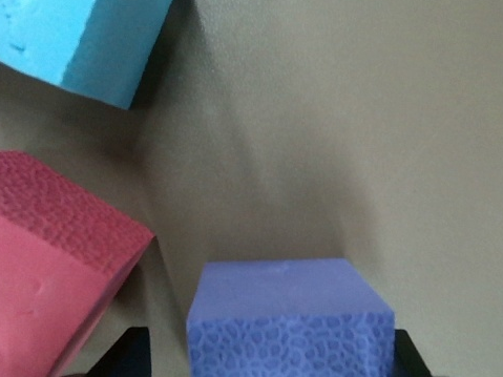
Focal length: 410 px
How much should the hand move up or down, in its own frame, to line up with the block located at (291,338) in cm?
up: 2.7 centimetres

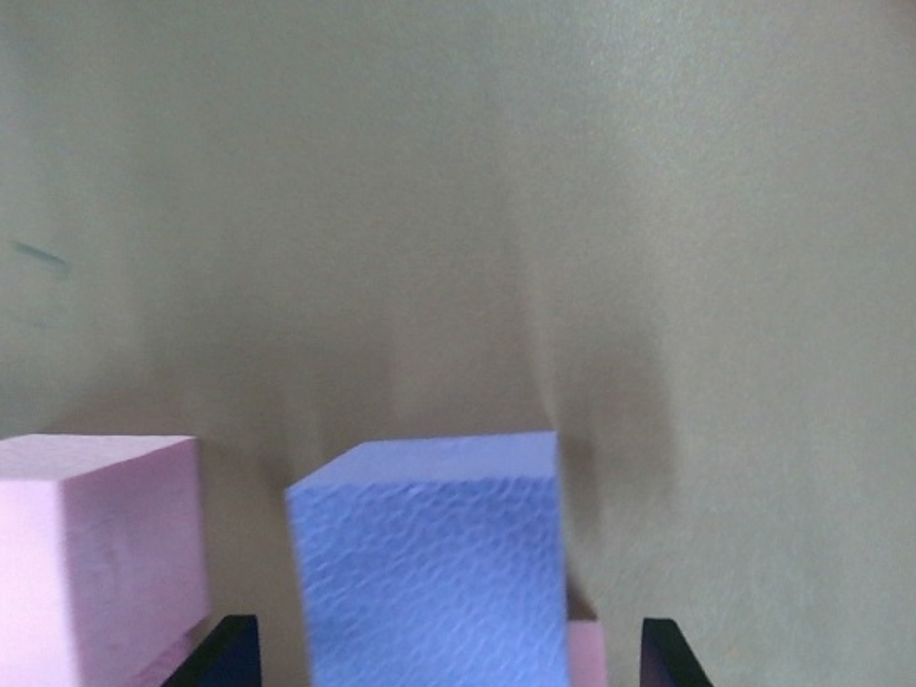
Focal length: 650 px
How much should the hand move up or down, in its own frame, to line up with the pink block located at (77,570) in cm?
up: 2.3 centimetres

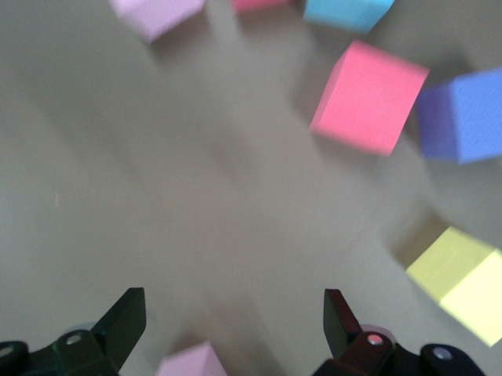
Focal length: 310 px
How much should the hand move up or down, in its own frame, to line up with the end pink block located at (198,360) in cm?
down: 12.7 centimetres

